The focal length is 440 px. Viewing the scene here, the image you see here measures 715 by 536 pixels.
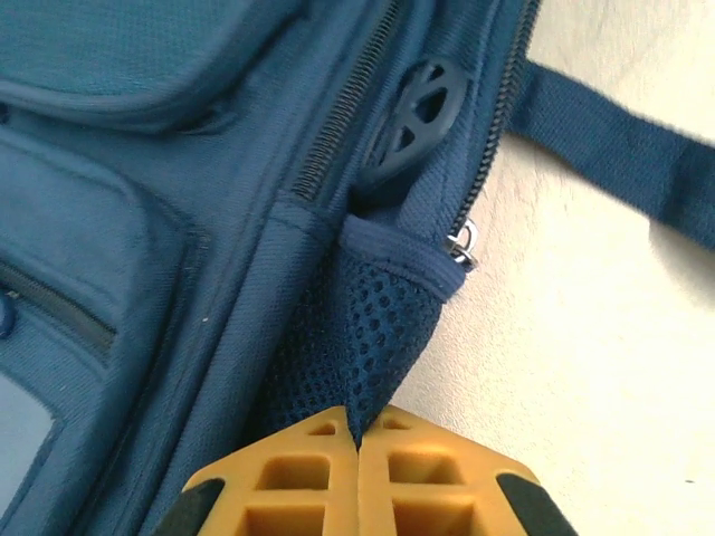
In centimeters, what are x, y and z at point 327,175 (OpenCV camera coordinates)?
(-0.6, -2.2, 10.7)

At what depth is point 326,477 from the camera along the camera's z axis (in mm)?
71

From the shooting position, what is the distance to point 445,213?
9.3cm

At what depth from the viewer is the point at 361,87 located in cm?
10.9

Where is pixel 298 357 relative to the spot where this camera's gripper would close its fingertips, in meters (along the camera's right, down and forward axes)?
(-0.014, -0.011, 0.015)

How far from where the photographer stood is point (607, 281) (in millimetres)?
125

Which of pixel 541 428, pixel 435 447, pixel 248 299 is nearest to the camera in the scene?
pixel 435 447

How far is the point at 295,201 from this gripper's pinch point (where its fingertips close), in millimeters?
53

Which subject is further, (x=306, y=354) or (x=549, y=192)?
(x=549, y=192)

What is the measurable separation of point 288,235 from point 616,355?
3.79 inches

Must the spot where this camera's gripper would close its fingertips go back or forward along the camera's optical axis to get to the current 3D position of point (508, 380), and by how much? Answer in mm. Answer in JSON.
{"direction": "forward", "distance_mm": 37}

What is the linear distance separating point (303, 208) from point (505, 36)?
0.211ft

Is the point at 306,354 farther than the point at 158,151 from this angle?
No

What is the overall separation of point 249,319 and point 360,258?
31 mm

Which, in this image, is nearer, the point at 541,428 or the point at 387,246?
the point at 387,246

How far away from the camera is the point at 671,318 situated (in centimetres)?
11.7

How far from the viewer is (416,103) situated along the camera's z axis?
0.105 meters

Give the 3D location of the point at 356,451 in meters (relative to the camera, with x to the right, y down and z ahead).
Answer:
(0.001, 0.030, 0.071)

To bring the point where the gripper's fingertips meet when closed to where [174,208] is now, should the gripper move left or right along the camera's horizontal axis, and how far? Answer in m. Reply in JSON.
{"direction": "left", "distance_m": 0.052}

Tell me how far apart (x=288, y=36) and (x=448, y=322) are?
97 millimetres

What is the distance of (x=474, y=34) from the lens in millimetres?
106

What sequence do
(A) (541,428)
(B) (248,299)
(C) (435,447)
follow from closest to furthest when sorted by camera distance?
(C) (435,447), (B) (248,299), (A) (541,428)

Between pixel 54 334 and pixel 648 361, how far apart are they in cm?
17.7

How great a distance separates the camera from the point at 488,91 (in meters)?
0.102

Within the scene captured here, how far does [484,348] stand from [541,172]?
5.9cm

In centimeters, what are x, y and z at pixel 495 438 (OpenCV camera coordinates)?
(4.2, 5.1, 12.9)

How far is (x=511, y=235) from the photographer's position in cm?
13.9
